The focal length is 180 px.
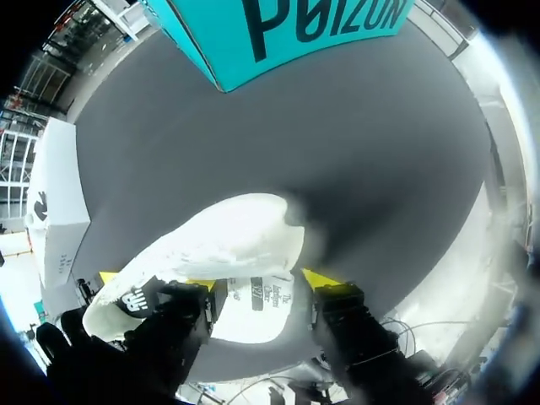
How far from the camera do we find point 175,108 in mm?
191

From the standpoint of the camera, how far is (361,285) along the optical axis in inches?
6.97

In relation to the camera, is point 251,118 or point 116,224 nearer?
point 251,118

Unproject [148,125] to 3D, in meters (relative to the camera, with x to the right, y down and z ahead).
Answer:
(-0.165, -0.113, 0.196)

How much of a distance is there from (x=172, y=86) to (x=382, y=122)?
11.42 inches

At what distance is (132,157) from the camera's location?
199mm

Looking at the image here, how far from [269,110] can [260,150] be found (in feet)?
0.165

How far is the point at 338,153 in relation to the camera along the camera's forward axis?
175 millimetres

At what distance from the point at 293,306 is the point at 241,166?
6.71 inches

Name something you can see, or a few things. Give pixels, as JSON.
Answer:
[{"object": "shoe", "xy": [210, 245]}, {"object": "white labelled tongue", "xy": [257, 305]}]

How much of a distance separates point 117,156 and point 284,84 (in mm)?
265

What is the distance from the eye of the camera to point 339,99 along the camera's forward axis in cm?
17.3

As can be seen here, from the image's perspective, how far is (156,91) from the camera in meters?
0.195

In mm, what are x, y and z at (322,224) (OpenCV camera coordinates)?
(61, 21, 179)

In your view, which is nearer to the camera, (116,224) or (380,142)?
(380,142)

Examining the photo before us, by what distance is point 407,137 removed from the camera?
0.165 m

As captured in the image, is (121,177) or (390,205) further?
(121,177)

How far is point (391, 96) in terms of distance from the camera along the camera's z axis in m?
0.165
